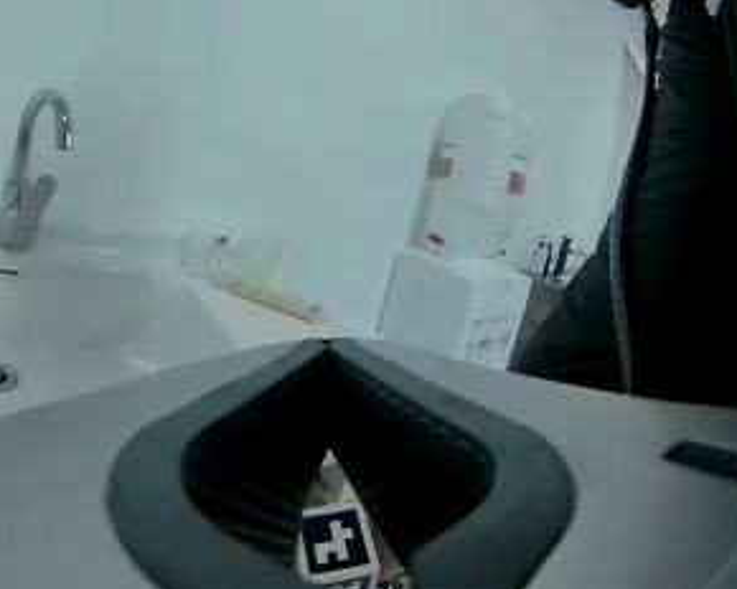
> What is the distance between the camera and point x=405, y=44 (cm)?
88.1cm
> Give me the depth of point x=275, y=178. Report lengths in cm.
80.1cm
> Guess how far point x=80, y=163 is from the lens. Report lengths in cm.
52.7cm
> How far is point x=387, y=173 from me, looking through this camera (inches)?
40.1in
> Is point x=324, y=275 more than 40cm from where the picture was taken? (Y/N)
Y
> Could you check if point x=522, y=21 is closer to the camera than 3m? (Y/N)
Y
